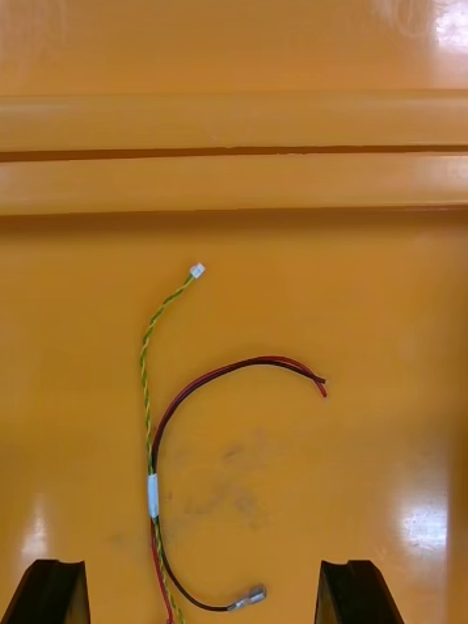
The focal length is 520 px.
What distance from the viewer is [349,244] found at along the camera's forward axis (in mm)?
220

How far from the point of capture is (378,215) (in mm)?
218

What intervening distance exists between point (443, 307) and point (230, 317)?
9.3 cm

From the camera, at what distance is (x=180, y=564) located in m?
0.254

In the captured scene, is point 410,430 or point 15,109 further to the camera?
point 410,430

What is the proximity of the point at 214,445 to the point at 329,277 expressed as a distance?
9.3cm

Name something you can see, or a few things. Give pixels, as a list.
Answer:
- cable [154, 496]

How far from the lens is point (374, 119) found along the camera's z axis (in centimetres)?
14.9

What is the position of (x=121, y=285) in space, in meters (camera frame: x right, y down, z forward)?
(-0.048, -0.011, 0.219)

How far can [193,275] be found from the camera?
21.8 cm

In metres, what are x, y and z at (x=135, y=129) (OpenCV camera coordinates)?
(-0.028, -0.051, 0.145)

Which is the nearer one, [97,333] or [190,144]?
[190,144]

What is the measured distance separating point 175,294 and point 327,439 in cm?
9.8

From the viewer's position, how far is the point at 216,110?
0.145m

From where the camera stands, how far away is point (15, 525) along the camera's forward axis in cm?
24.4

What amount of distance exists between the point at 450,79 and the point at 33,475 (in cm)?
24.8

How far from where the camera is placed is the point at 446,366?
235mm

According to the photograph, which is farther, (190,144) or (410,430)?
(410,430)
